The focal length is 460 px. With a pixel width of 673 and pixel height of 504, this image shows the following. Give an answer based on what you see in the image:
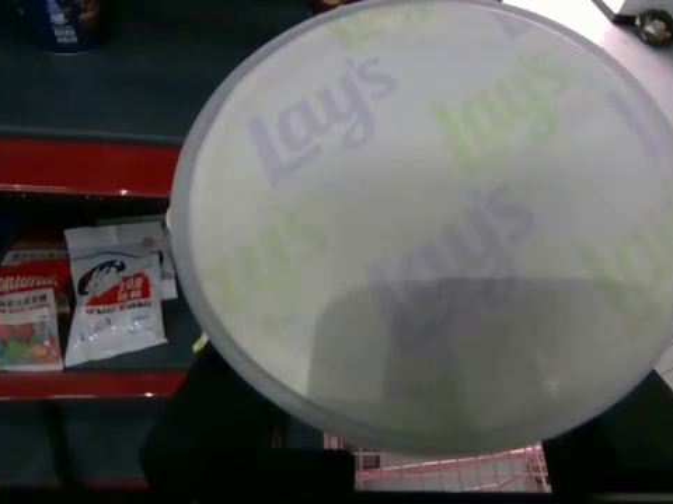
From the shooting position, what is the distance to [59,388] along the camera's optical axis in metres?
0.681

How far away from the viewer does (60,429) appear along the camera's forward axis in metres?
1.002

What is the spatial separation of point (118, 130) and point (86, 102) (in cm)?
5.2

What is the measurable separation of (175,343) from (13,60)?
0.416m

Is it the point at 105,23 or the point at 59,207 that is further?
the point at 59,207

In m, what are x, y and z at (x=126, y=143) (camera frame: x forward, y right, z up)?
(0.360, -0.159, 0.082)

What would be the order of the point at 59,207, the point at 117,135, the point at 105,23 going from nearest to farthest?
the point at 117,135, the point at 105,23, the point at 59,207

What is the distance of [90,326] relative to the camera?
68.6cm

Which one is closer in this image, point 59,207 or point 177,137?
point 177,137

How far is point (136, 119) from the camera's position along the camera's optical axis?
37.6cm

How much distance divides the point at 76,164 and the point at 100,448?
83.7cm

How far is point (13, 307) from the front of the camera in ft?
2.261

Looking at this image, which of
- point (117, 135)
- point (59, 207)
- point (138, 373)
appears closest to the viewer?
point (117, 135)

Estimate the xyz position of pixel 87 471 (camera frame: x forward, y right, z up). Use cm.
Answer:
(96.0, -50.1, -44.4)

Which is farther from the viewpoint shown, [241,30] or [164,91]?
[241,30]

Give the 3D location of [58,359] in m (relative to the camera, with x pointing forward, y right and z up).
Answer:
(0.674, -0.392, -0.152)

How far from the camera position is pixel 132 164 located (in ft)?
1.193

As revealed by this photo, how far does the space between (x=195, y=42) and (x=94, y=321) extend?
0.431m

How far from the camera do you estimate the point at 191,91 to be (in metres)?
0.413

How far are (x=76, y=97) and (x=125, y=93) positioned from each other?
0.037 metres

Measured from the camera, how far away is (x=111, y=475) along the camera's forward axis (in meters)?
0.945

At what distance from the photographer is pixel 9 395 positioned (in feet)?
2.240

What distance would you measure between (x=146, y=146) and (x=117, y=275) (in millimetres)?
420
